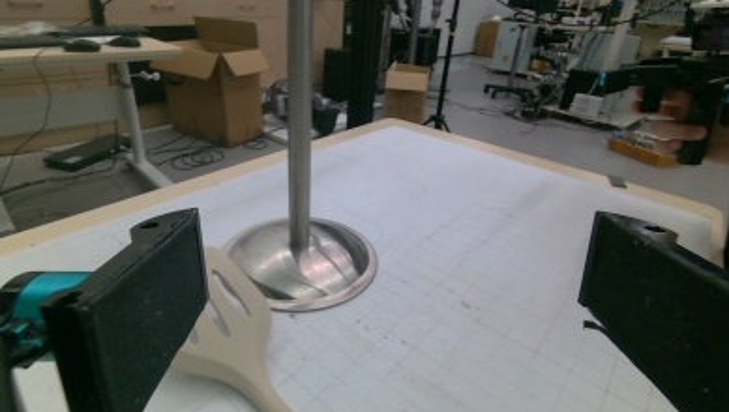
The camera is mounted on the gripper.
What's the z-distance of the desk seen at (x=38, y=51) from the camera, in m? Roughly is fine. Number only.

1.20

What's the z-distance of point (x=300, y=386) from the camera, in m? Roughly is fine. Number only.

0.27

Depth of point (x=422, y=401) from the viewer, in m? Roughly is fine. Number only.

0.26

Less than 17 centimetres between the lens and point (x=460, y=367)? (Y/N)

N

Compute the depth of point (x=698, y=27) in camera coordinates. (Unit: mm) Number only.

416

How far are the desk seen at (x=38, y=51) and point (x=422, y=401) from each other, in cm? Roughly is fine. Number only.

152

